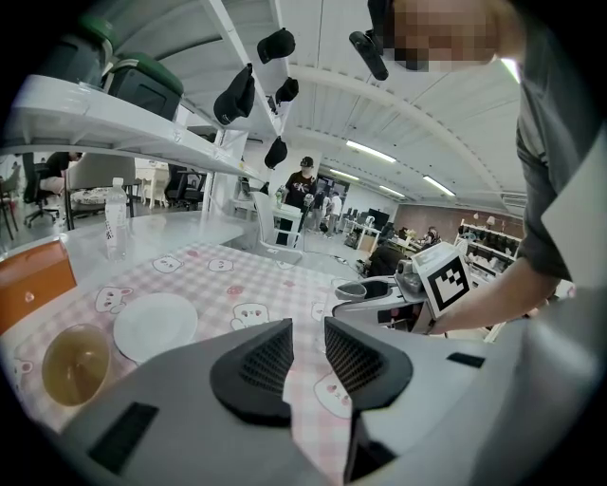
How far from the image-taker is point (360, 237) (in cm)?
413.4

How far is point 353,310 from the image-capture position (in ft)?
0.566

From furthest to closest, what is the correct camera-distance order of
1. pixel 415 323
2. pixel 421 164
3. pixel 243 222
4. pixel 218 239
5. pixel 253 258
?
pixel 421 164 > pixel 243 222 > pixel 218 239 > pixel 253 258 > pixel 415 323

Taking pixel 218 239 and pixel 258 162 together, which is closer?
pixel 218 239

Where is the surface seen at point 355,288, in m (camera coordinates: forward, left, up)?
(0.246, -0.089, -0.075)

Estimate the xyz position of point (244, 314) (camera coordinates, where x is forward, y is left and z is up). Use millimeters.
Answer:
(261, 126, -138)

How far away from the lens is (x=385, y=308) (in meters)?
0.158

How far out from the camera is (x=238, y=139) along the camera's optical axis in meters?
1.165

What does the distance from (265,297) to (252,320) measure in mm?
78

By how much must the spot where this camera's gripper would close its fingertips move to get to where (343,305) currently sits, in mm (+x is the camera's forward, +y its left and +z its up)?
(77, -44, -28)

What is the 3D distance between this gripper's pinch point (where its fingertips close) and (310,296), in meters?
0.286

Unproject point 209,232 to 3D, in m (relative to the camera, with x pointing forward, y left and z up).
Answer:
(0.721, 0.552, 0.083)

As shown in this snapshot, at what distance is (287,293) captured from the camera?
368 mm

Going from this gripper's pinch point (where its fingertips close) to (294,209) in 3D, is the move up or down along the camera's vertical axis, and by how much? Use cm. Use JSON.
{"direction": "up", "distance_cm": 50.3}

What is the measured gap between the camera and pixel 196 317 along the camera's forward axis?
21.2cm

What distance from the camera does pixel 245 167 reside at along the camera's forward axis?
0.724 metres

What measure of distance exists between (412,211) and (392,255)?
171.29 inches

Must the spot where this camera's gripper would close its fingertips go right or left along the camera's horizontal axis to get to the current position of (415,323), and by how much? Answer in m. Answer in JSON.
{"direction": "right", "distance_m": 0.132}

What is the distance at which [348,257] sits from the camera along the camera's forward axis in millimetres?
3239

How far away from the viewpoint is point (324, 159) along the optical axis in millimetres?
4525

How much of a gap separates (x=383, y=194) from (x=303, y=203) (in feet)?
14.420

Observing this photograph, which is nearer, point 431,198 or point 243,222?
point 243,222

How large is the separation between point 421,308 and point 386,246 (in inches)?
84.33

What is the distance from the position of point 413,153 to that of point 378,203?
2405mm

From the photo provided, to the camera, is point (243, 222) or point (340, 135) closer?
point (243, 222)

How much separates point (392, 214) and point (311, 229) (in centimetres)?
320.1

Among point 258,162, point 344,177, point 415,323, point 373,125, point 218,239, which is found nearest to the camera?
point 415,323
